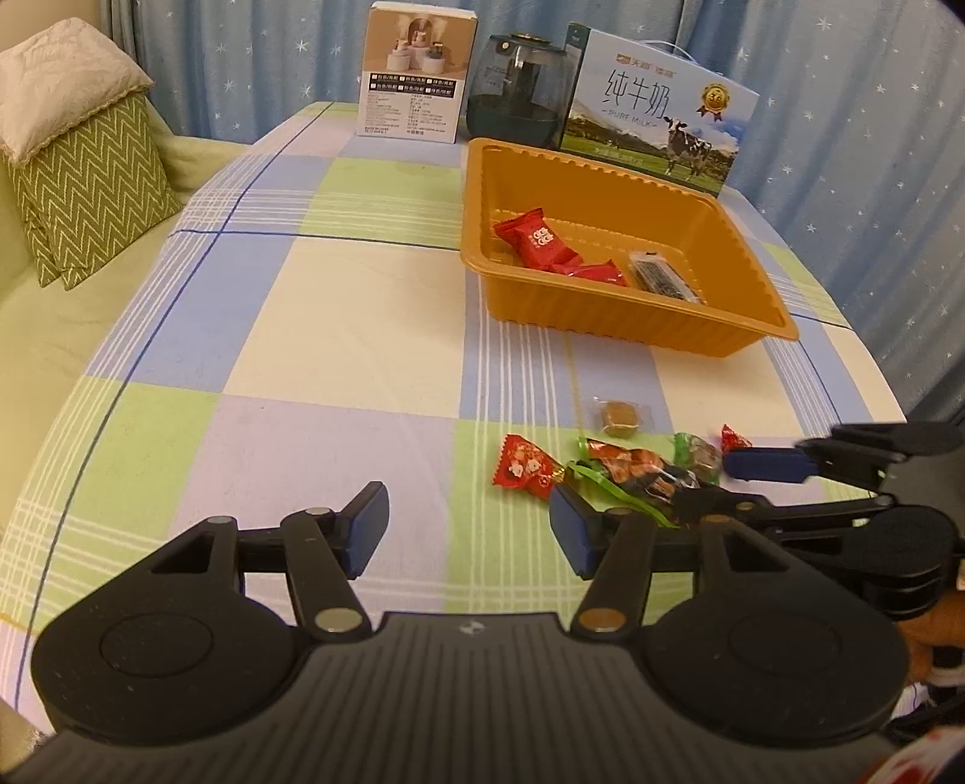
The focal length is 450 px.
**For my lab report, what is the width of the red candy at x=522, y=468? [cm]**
roughly 3 cm

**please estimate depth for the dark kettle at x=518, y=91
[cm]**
roughly 50 cm

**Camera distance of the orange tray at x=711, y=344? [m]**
roughly 0.33 m

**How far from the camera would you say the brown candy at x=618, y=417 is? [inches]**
roughly 11 in

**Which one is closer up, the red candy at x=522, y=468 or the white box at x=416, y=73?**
the red candy

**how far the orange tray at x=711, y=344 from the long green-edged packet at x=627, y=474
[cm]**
roughly 17 cm

